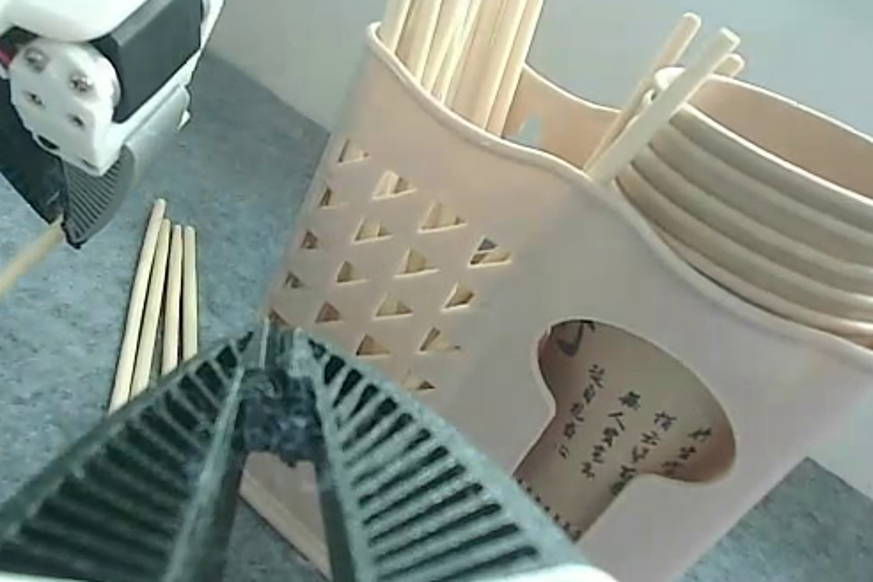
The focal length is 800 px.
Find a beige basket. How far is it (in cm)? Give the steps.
Position in the image: (449, 243)
Opposite edges: (339, 130), (780, 477)
Apparent size = sqrt((780 - 339)^2 + (477 - 130)^2) = 561 px
Actual size: about 13.4 cm
Depth = focal length * actual size / apparent size = 800 * 13.4 / 561 = 19.1 cm
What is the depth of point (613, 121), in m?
0.242
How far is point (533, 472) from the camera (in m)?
0.216
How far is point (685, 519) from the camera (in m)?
0.193
